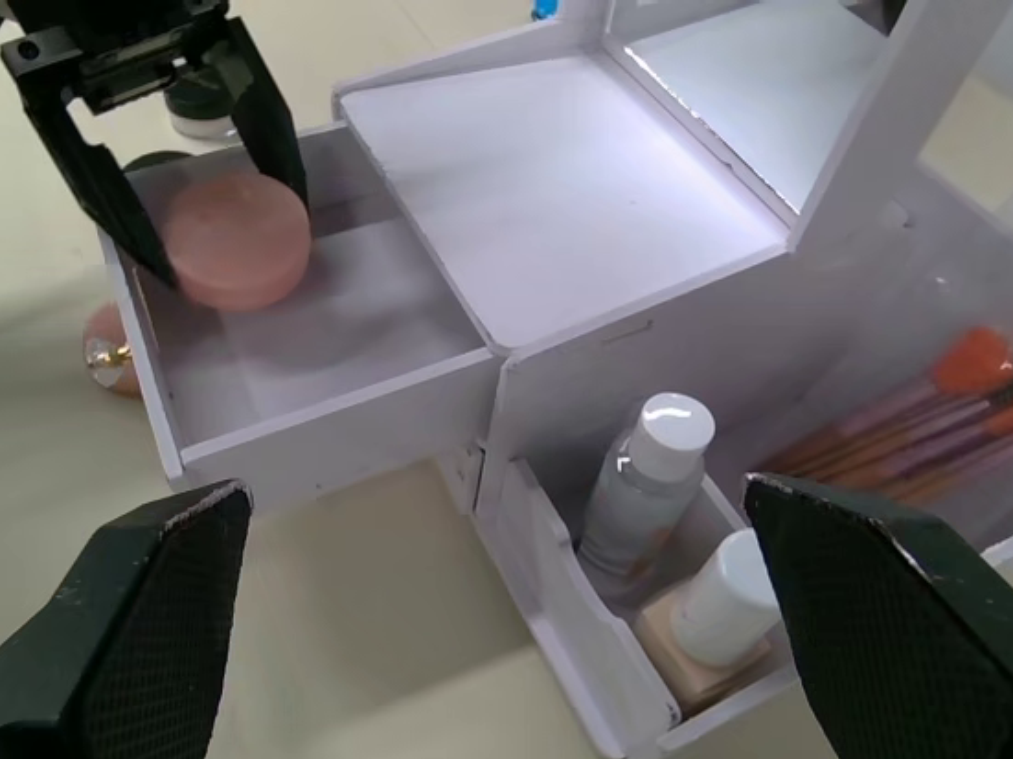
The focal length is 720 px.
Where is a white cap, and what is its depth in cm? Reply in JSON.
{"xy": [721, 614], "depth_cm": 19.3}
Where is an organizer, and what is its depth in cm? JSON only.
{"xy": [550, 249], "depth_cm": 25.1}
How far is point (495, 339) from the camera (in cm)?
22.6
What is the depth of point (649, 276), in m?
0.244
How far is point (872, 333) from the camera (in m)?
0.291
